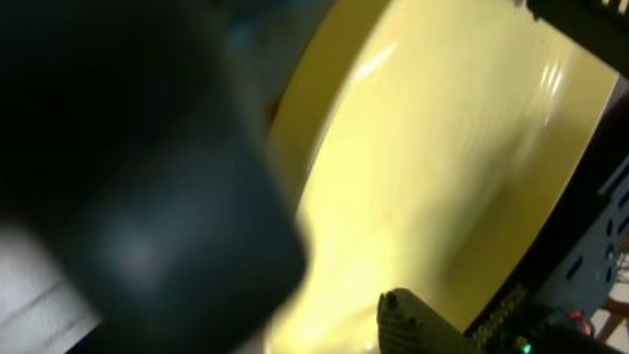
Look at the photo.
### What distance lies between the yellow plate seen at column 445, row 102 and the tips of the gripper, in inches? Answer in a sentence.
The Euclidean distance from the gripper fingertips to the yellow plate is 3.8 inches.

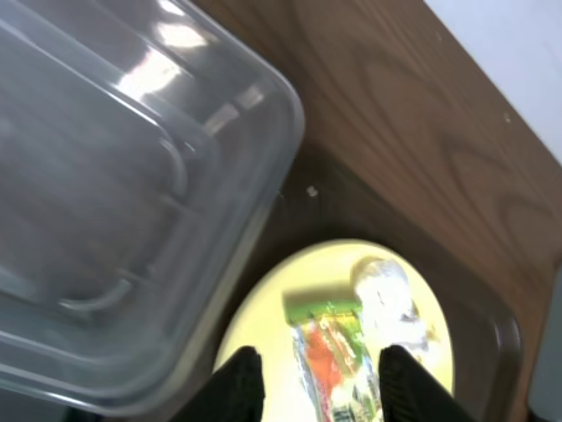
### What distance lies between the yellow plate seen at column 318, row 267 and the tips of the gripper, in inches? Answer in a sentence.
The Euclidean distance from the gripper fingertips to the yellow plate is 6.6 inches.

